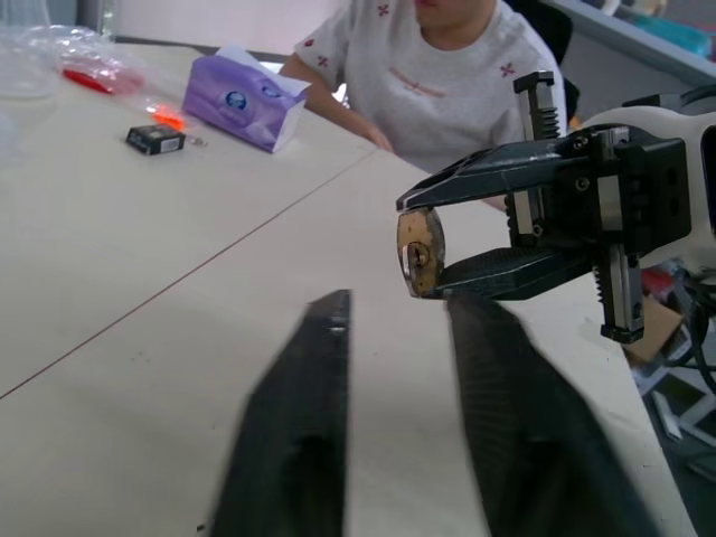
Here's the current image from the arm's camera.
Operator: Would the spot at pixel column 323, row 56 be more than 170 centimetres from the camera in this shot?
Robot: No.
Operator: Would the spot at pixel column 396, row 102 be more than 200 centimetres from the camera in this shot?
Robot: No.
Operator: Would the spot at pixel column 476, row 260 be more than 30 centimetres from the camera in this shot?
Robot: No.
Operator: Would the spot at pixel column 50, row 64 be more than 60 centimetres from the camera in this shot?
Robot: No.
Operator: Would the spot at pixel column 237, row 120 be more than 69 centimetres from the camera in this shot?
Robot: No.
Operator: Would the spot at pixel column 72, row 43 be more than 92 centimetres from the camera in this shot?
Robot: No.
